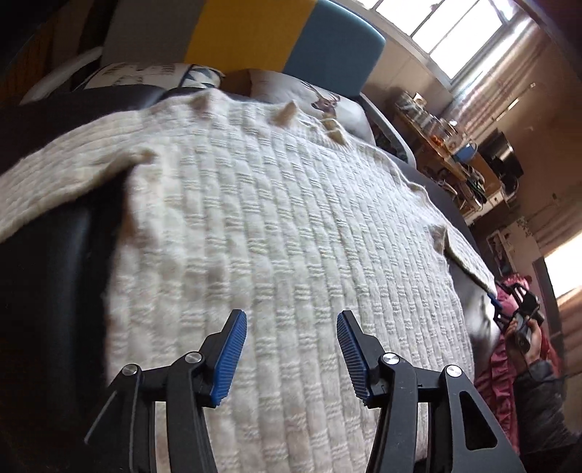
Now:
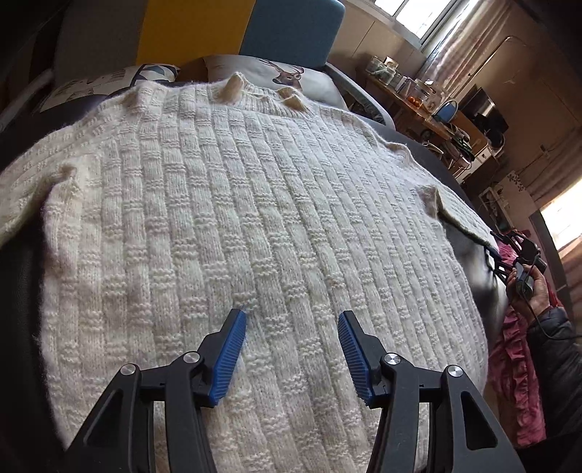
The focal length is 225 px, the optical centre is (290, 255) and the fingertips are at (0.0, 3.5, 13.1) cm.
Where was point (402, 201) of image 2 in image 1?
[416, 236]
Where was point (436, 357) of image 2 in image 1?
[430, 365]
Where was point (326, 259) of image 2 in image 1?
[357, 273]
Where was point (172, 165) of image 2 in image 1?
[243, 175]
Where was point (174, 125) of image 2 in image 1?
[240, 138]
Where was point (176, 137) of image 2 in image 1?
[244, 150]
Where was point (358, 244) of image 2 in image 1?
[379, 266]
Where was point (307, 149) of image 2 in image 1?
[346, 181]
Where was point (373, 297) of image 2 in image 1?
[387, 307]
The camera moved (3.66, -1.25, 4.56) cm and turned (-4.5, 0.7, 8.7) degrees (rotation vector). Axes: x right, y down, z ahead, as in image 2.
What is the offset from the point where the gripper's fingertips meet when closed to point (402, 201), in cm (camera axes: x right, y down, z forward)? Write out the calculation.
Same point in image 1: (416, 236)
Lens distortion: too large to triangulate
Depth ≈ 27.6 cm
Right of the camera ≈ 15.4 cm
Down from the camera ≈ -7.5 cm
From the fingertips = (right, down, depth) - fingertips = (15.4, -7.5, 27.6) - (0.0, 3.5, 13.1) = (15.4, -11.0, 14.5) cm
Between the fingers? no
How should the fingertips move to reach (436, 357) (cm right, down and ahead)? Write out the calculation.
Same point in image 1: (430, 365)
Lens distortion: large, but it has little effect on this depth
Corrected for the turn = (430, 365) rotated by (4.5, -0.7, -8.7) degrees = (435, 322)
Shift in y = 322 - 357 = -35 px
Pixels from centre = 322 - 255 = 67 px
Depth = (focal length * move down - pixels from centre * move ahead) / shift = (225 * (-1.25) - 67 * 4.56) / (-35) = (-281.25 - 305.52) / (-35) = -586.77 / (-35) = 16.8 cm
Right of the camera ≈ 14.2 cm
Down from the camera ≈ 9.9 cm
From the fingertips = (right, down, depth) - fingertips = (14.2, 9.9, 16.8) - (0.0, 3.5, 13.1) = (14.2, 6.4, 3.7) cm
Between the fingers? no
